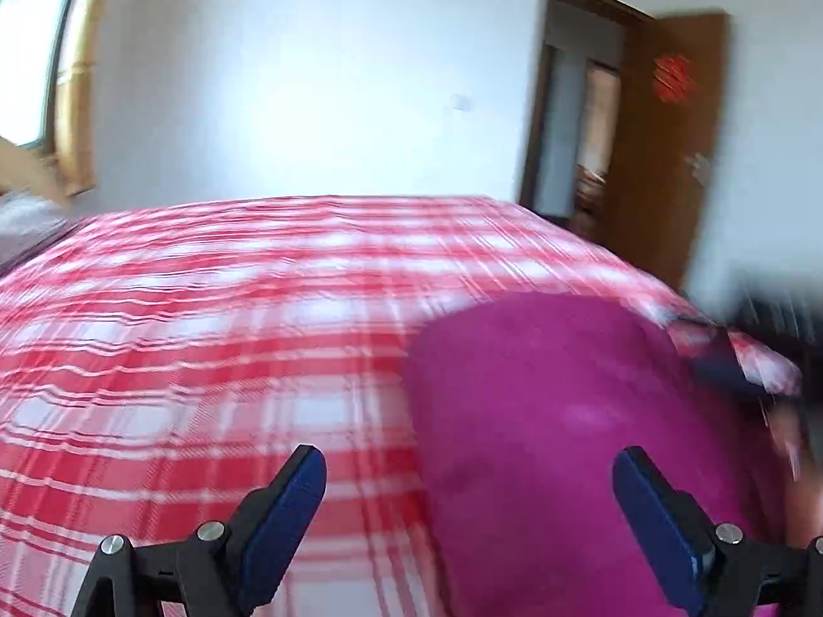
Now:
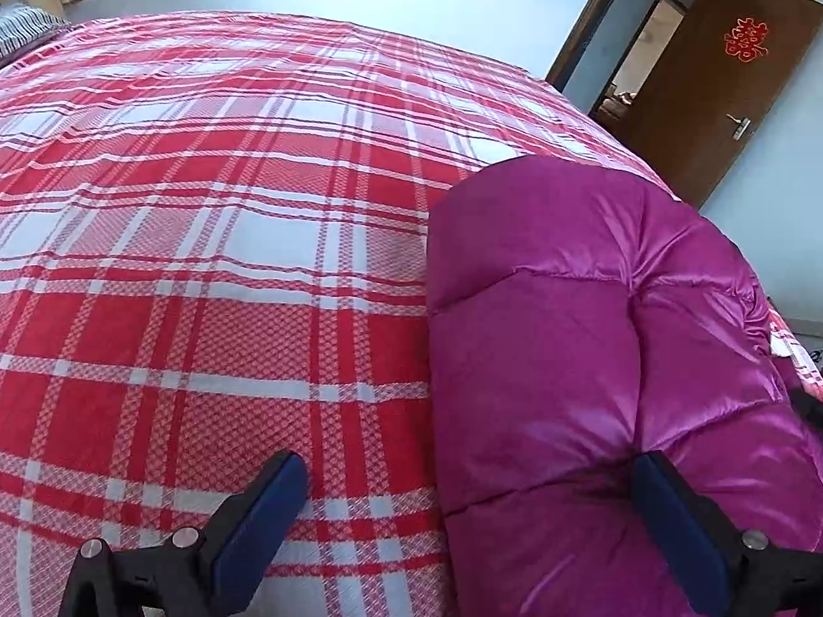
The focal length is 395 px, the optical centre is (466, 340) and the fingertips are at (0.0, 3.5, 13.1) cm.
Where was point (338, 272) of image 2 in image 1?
[365, 429]
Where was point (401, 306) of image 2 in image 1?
[407, 441]
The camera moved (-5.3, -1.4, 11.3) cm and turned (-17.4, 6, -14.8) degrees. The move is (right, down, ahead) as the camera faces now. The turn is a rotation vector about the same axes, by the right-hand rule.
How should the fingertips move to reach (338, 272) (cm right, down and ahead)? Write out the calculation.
Same point in image 1: (365, 429)
Lens distortion: too large to triangulate
Depth ≈ 16.7 cm
Right of the camera ≈ -5.7 cm
Down from the camera ≈ -3.0 cm
Offset = (right, down, depth) - fingertips = (-5.7, -3.0, 16.7) - (0.0, 3.5, 13.1) = (-5.7, -6.5, 3.6) cm
Is that point where the fingertips would close? no
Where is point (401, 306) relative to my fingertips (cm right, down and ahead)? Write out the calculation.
Same point in image 1: (407, 441)
Lens distortion: too large to triangulate
Depth ≈ 16.8 cm
Right of the camera = (x - centre x) × depth / focal length = (401 - 466) × 16.8 / 395 = -2.8 cm
Down from the camera = (y - centre y) × depth / focal length = (306 - 340) × 16.8 / 395 = -1.4 cm
Offset = (right, down, depth) - fingertips = (-2.8, -1.4, 16.8) - (0.0, 3.5, 13.1) = (-2.8, -4.9, 3.7) cm
Is that point where the fingertips would close? no
